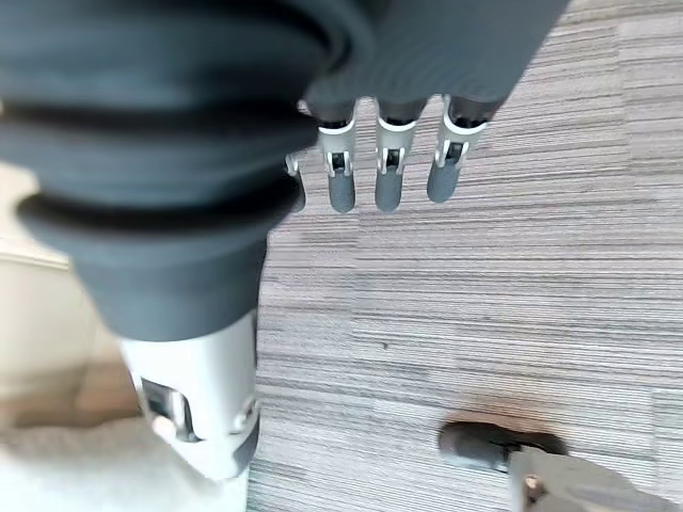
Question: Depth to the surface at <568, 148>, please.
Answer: 22.0 inches

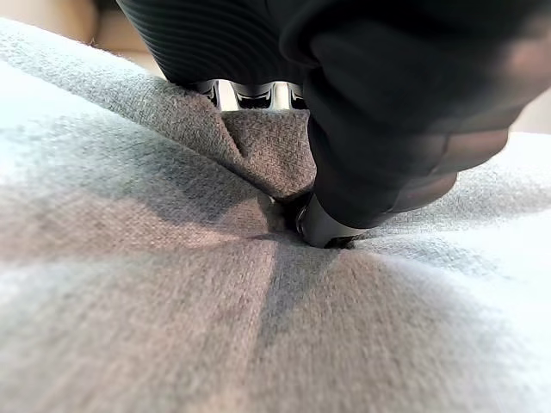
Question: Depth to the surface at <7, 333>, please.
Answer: 2.5 inches

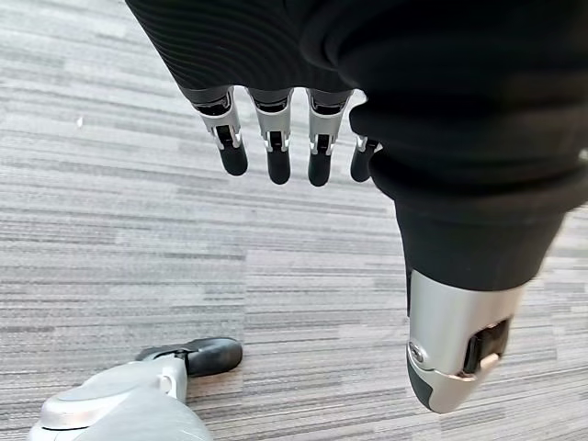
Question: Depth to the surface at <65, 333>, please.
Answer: 20.0 inches

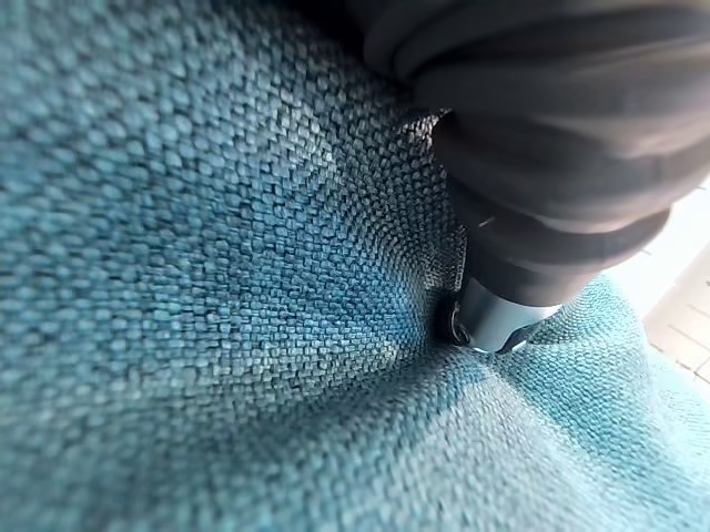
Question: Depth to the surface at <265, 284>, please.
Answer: 2.7 inches

